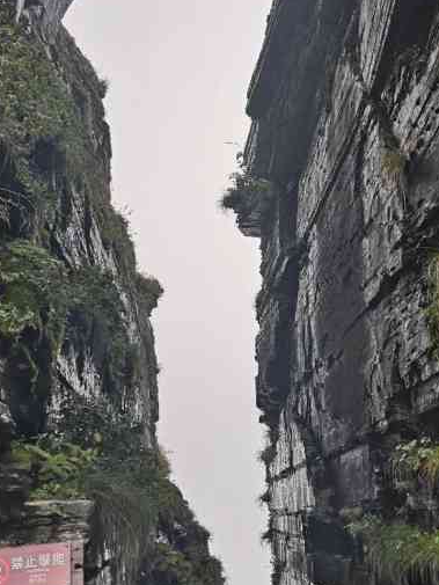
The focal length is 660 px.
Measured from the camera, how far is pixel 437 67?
4.59 m

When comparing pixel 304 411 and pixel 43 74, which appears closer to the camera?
pixel 43 74

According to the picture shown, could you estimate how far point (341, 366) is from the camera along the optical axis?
754 cm

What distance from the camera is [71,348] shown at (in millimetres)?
7470

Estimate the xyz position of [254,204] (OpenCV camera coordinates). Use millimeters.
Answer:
(666, -1687, 12440)

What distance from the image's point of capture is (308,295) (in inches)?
369

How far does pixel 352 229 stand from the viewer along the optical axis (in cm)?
693

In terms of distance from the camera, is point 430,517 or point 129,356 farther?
point 129,356

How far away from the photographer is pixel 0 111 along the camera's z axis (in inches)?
230

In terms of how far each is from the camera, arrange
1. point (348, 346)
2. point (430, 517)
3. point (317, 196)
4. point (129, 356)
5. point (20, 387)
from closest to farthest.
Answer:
point (430, 517) → point (20, 387) → point (348, 346) → point (317, 196) → point (129, 356)

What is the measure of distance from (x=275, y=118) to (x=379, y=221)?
15.9 ft

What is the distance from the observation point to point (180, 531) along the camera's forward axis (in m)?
11.5

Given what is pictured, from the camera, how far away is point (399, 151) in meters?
5.33

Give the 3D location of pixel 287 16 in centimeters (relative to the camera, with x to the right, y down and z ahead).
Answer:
(98, -398, 912)

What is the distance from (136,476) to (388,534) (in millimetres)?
3407

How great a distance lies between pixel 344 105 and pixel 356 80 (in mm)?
558

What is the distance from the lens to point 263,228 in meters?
13.5

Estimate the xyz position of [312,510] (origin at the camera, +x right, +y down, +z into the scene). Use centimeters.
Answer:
(127, 291, 935)

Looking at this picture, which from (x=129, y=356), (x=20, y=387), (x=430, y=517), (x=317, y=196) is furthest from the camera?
(x=129, y=356)

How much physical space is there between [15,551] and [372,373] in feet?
10.8

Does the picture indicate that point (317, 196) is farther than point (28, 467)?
Yes

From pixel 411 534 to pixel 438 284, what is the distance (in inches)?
81.3

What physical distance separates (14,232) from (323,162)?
411 centimetres
